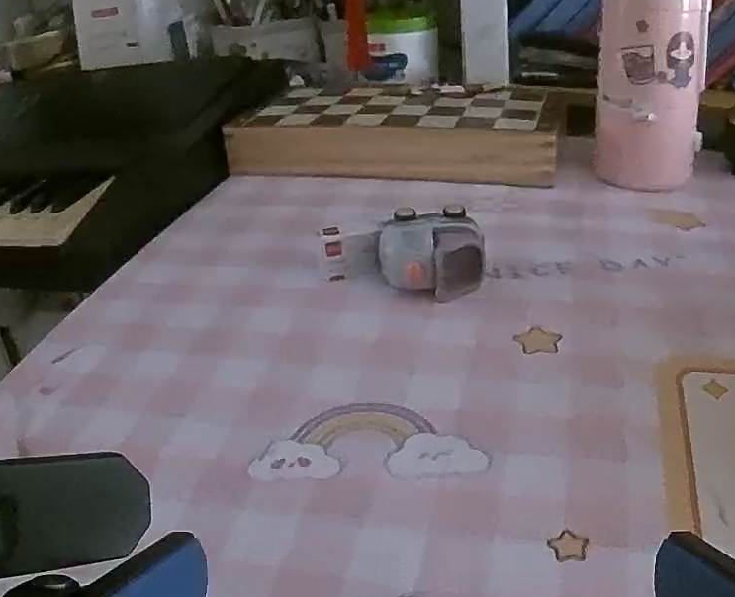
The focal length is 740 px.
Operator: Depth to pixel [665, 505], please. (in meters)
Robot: roughly 0.281 m
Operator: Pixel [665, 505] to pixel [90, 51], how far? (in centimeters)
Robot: roughly 91.9 cm
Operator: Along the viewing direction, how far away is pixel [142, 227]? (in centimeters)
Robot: roughly 56.5 cm
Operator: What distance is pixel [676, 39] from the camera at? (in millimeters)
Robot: roughly 506 mm
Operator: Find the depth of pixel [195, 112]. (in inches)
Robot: roughly 26.9 in
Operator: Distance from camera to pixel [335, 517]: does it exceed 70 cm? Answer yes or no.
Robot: no
